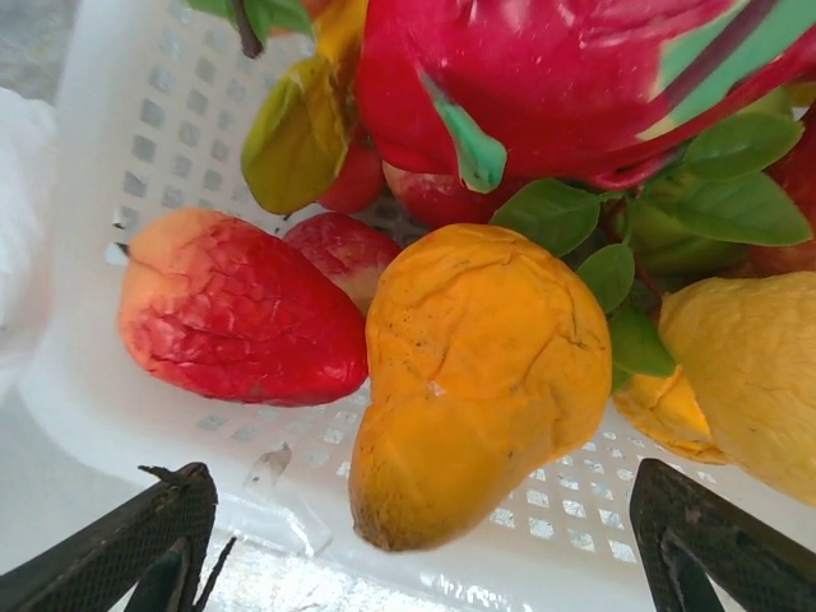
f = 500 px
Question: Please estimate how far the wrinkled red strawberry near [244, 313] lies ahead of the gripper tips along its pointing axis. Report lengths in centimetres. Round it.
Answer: ~4 cm

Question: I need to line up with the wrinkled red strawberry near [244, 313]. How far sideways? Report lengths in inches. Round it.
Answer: left 2 in

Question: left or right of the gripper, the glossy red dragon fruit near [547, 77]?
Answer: right

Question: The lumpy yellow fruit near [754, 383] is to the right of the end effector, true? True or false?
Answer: true

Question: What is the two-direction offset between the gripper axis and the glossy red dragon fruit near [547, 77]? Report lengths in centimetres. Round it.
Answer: right 2 cm, up 7 cm

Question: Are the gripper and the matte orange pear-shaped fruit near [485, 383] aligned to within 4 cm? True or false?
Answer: true

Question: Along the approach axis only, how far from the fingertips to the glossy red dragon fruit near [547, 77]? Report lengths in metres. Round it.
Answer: ~0.04 m

